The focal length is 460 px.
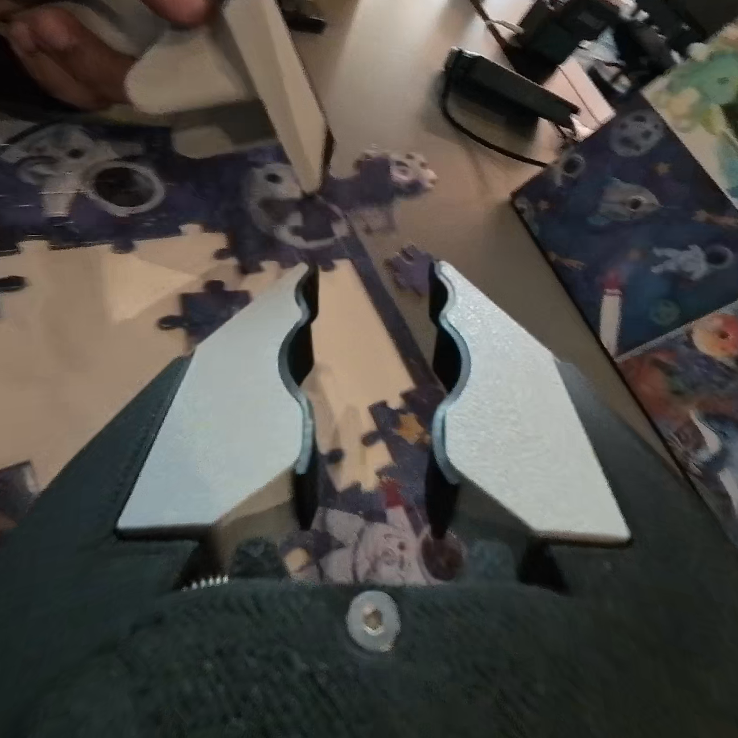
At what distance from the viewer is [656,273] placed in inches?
11.63

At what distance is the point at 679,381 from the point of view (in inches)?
11.73

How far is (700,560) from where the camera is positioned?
0.063 meters

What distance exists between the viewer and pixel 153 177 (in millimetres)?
214

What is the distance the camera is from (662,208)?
28.7cm

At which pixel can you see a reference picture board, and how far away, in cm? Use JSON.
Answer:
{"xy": [717, 273], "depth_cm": 27.6}

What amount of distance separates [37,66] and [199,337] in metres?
0.122

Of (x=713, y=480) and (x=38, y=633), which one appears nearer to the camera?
(x=38, y=633)

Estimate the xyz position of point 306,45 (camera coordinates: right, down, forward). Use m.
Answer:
(-0.047, -0.246, 0.315)

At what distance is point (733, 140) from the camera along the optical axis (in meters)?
0.258

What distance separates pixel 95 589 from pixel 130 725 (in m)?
0.018

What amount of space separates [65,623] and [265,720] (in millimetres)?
28

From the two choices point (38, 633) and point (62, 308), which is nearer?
point (38, 633)

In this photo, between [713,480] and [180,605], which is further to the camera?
[713,480]

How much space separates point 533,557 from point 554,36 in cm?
62.5

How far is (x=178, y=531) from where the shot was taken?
6.7cm

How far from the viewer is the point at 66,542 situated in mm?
66

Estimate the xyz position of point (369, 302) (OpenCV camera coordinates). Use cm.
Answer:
(0.0, -3.8, 24.6)

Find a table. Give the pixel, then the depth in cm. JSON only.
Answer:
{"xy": [462, 232], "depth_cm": 30.8}
